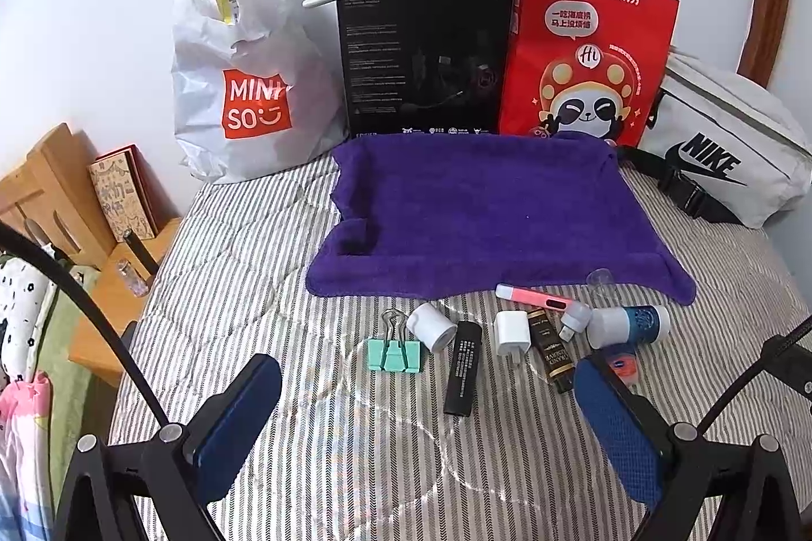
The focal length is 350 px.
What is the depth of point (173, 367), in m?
0.257
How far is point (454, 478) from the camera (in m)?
0.213
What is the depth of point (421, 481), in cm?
21.2
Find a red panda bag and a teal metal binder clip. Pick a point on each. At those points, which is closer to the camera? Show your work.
Red panda bag: at (588, 52), depth ≈ 36.3 cm
Teal metal binder clip: at (392, 353), depth ≈ 27.5 cm
Comparison: 27.5 < 36.3
Closer: teal metal binder clip
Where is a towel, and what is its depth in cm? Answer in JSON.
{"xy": [442, 214], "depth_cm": 37.9}
